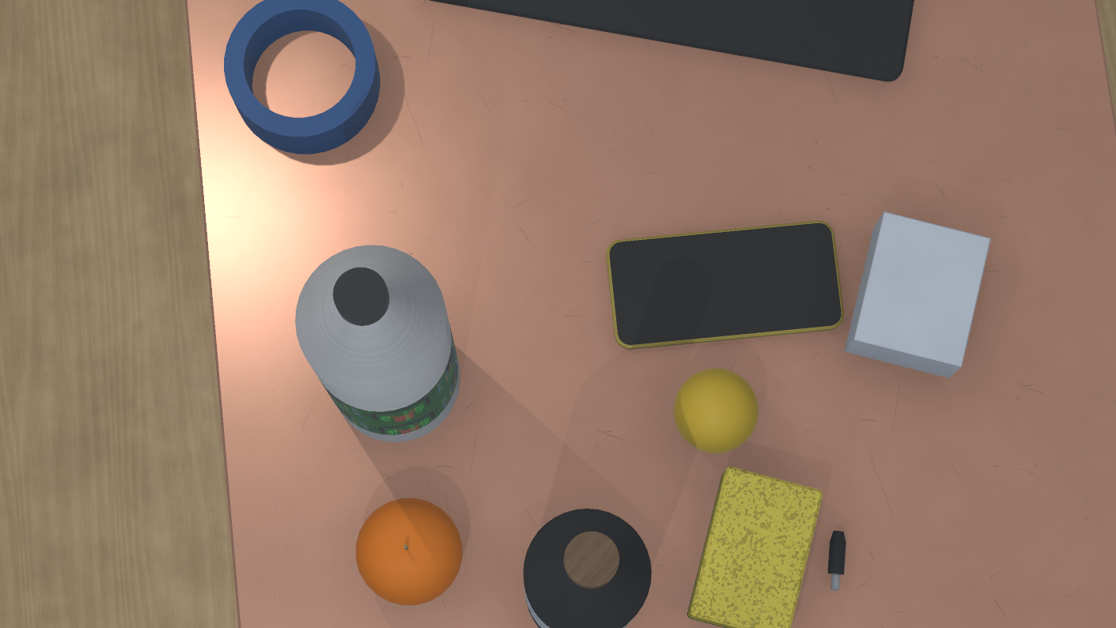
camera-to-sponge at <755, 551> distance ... 1.5 meters
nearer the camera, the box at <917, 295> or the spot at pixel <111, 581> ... the box at <917, 295>
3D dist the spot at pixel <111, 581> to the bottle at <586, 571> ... 1.0 meters
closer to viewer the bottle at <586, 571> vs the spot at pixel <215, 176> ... the bottle at <586, 571>
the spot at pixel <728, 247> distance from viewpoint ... 1.6 meters
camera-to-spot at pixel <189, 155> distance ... 2.2 meters
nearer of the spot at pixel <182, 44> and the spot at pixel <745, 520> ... the spot at pixel <745, 520>
